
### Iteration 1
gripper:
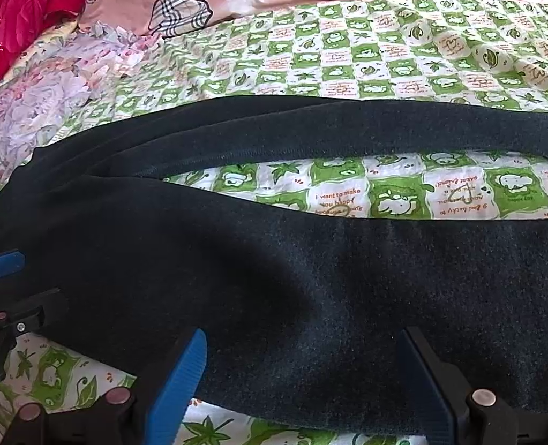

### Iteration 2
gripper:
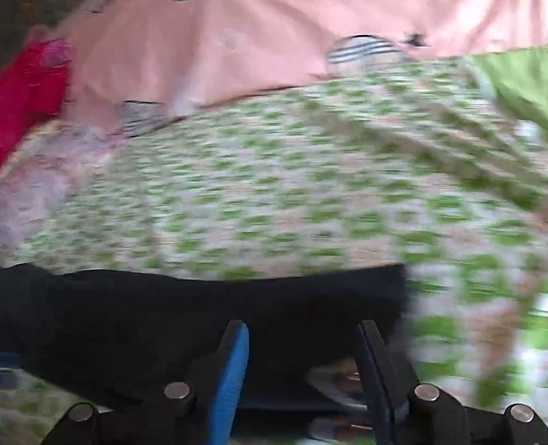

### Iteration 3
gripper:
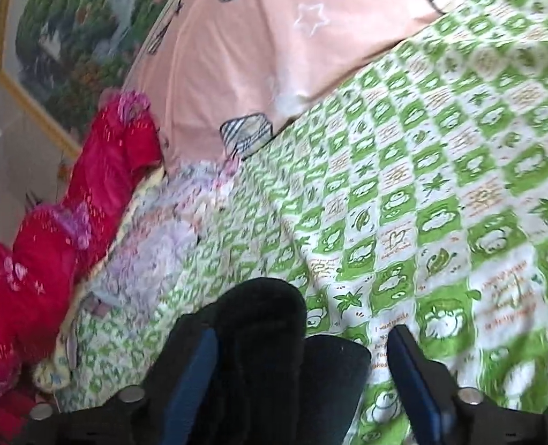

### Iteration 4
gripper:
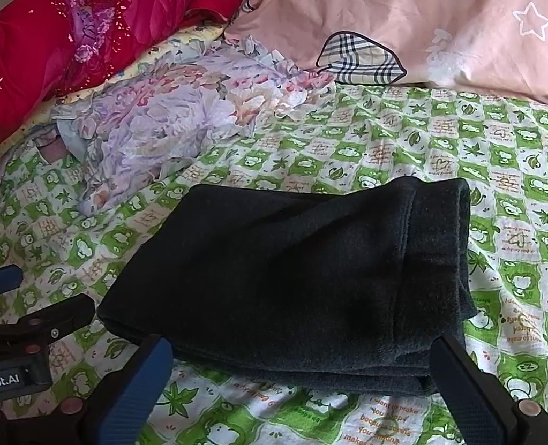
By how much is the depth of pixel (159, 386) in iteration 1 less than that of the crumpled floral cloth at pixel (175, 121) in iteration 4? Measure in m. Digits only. 0.38
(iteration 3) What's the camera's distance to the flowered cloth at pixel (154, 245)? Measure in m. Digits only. 0.70
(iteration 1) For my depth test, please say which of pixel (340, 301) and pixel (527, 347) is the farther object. pixel (340, 301)
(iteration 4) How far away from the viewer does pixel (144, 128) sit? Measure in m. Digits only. 0.45
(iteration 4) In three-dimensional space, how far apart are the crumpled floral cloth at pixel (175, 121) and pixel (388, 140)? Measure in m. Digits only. 0.30
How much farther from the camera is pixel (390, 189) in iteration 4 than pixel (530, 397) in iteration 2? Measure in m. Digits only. 0.08
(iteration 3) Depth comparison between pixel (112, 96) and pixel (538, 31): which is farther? pixel (112, 96)
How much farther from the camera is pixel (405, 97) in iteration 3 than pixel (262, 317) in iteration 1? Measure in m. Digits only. 0.23
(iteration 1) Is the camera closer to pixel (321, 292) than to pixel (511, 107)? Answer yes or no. yes
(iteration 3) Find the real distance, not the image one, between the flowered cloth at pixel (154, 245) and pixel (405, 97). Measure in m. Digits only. 0.58
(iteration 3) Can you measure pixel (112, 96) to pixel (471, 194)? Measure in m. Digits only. 1.30
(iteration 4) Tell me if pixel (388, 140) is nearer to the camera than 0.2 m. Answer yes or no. no
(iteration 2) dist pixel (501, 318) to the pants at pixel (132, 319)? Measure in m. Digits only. 0.30
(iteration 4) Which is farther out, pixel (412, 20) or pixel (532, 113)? pixel (412, 20)
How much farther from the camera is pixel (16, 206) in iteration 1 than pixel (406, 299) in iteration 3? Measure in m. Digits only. 0.13
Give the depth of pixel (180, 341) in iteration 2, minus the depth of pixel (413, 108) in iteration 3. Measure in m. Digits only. -0.12
